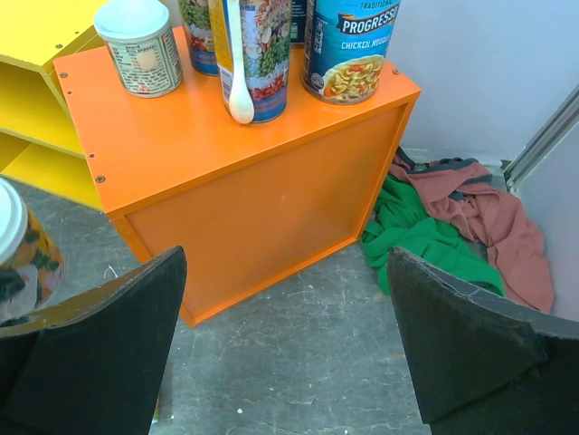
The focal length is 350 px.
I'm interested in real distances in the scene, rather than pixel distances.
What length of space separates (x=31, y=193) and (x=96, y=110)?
1.619 ft

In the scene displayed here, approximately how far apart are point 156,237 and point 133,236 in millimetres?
28

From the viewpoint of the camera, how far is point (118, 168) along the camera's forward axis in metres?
0.315

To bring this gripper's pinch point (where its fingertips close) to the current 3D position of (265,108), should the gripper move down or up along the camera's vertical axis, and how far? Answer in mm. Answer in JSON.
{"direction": "up", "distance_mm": 122}

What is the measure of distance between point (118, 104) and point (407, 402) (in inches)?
21.97

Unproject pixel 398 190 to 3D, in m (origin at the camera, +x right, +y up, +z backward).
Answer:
(0.212, 0.054, -0.685)

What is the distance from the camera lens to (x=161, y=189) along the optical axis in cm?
30.4

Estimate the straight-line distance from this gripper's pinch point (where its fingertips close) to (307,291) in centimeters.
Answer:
48.6

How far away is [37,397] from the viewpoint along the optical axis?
0.212 feet

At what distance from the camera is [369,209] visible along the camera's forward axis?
0.583 metres

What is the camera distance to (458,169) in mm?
712

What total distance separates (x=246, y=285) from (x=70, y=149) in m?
0.343

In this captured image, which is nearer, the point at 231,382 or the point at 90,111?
the point at 90,111

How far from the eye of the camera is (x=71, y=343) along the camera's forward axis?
0.238ft

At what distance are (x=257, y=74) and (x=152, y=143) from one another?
11.8 cm

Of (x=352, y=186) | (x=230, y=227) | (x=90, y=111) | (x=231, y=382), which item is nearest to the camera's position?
(x=90, y=111)

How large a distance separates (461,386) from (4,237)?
20.0cm

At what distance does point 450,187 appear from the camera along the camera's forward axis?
2.217ft

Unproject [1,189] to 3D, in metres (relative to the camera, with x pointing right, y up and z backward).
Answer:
(-0.147, 0.015, -0.179)

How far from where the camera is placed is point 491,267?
1.979ft

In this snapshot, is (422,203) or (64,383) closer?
(64,383)

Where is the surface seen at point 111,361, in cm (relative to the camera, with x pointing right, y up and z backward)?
(-4.5, -3.6, -8.8)

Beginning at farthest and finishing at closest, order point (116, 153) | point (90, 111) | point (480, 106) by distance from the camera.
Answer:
point (480, 106) → point (90, 111) → point (116, 153)

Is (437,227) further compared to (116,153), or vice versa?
(437,227)

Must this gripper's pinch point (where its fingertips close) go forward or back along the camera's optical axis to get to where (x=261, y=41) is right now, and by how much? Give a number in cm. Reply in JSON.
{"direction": "forward", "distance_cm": 12.8}

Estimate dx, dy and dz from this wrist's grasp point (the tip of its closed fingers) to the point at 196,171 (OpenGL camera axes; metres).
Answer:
(-0.081, 0.059, -0.166)

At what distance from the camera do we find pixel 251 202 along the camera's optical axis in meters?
0.397
